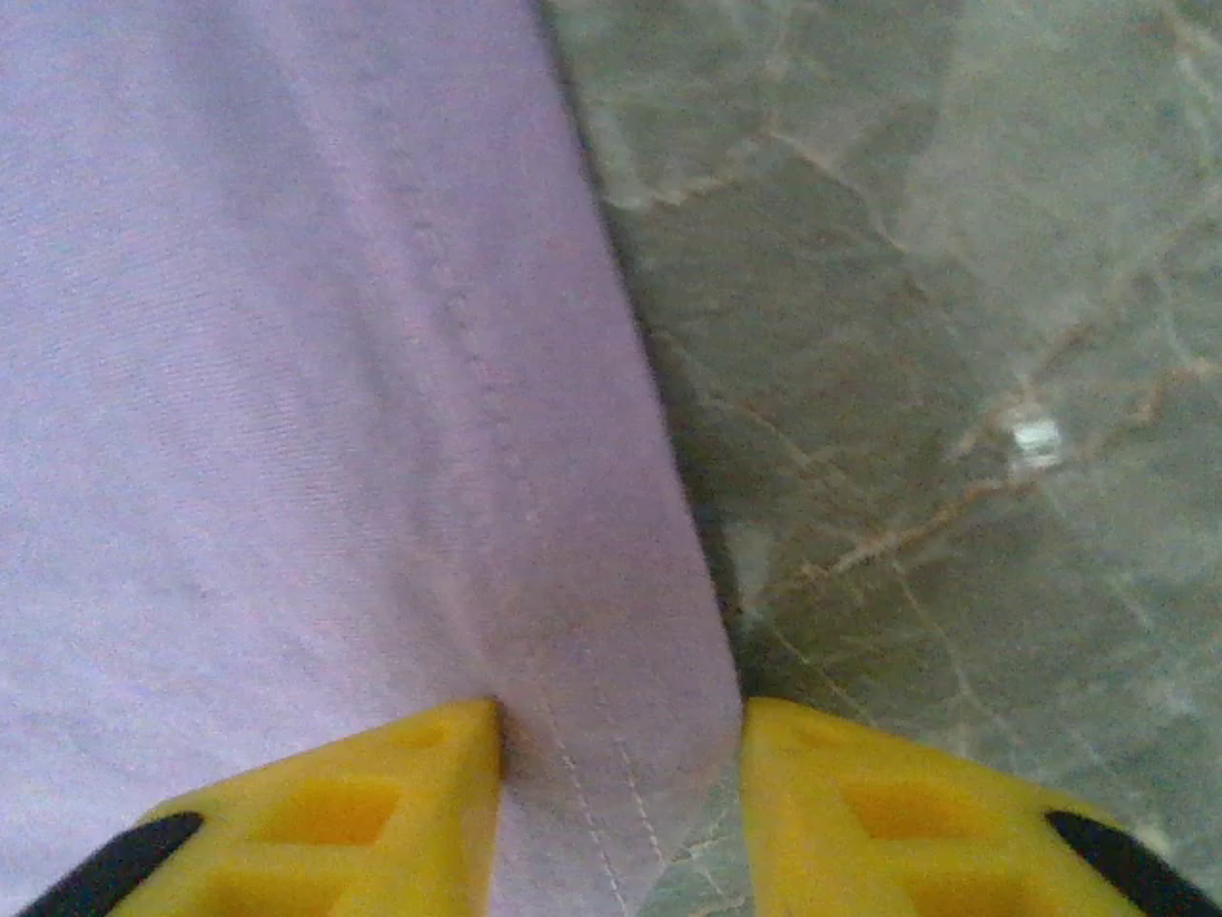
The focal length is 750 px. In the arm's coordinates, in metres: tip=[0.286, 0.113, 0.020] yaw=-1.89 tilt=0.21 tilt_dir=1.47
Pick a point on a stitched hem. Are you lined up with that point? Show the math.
Stitched hem: pixel (573, 631)
Going straight down, the gripper lands at: (621, 733)
Gap right in the image ≈ -0.006 m
Gap up in the image ≈ 0.016 m
Image right, in the arm's axes = (cos(yaw), sin(yaw)) = (cos(-1.89), sin(-1.89)) = (-0.314, -0.949)
Image up, in the arm's axes = (-sin(yaw), cos(yaw)) = (0.949, -0.314)
Move = gap right · image right + gap up · image up = -0.006 · (-0.314, -0.949) + 0.016 · (0.949, -0.314) = (0.017, 0.001) m
Target = tip + move = (0.286, 0.113) + (0.017, 0.001) = (0.303, 0.114) m
Length of the move = √(0.017² + 0.001²) = 0.017 m
Lined up (within 0.02 m)? 0.017 < 0.02, so yes
